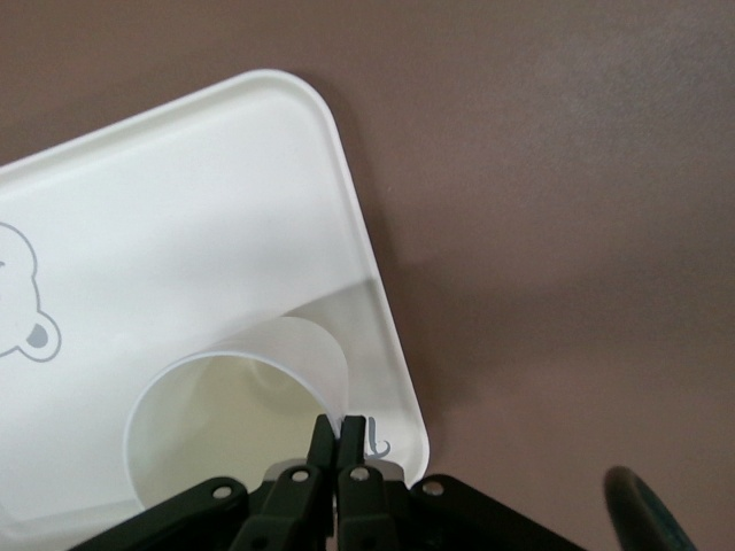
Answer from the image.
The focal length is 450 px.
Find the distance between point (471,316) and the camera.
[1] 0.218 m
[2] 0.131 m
[1]
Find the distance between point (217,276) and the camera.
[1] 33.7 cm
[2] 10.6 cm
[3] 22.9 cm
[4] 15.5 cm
[3]
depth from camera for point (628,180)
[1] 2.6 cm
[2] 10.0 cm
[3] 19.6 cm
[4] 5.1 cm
[3]
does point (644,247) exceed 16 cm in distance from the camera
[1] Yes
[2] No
[1]
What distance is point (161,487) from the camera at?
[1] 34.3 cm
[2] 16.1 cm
[2]
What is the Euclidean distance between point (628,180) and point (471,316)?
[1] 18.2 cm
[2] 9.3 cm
[2]
